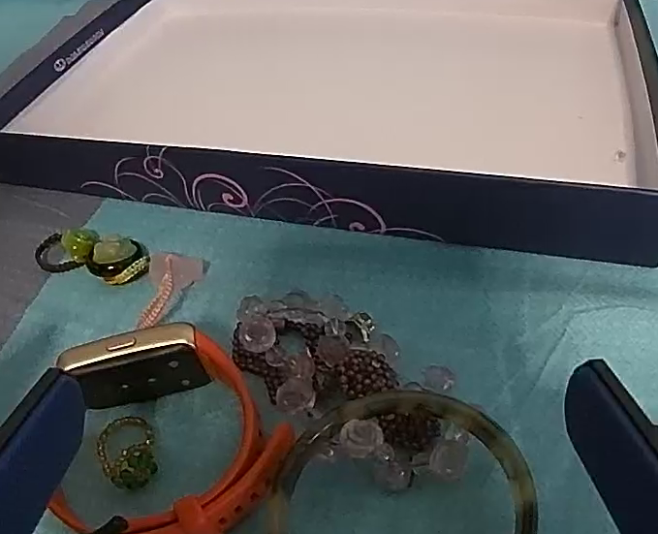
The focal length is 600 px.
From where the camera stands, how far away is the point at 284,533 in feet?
0.436

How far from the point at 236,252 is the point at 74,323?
0.065 m

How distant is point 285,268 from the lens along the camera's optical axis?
0.202 metres

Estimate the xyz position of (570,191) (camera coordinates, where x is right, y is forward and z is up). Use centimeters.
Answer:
(7.1, 16.4, 2.1)

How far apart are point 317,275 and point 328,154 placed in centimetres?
6.4

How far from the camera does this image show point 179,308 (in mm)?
196

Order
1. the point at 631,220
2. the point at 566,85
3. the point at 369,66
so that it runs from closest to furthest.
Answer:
the point at 631,220 → the point at 566,85 → the point at 369,66

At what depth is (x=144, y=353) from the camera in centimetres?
15.9

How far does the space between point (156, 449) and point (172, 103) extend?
0.187 m

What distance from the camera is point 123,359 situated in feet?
0.519

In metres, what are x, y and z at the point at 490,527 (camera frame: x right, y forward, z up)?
(0.039, 0.133, -0.065)

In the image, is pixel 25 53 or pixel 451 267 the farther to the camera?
pixel 25 53

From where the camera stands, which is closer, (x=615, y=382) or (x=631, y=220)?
(x=615, y=382)

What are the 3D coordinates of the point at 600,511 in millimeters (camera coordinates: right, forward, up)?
(67, 129, -63)

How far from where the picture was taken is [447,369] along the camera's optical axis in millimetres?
165

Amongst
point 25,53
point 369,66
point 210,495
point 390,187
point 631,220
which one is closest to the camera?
point 210,495

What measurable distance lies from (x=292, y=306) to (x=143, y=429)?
0.059 metres

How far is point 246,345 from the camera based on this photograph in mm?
165

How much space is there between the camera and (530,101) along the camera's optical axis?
0.247m

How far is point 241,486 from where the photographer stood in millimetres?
135

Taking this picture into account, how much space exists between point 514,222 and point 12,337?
7.07 inches
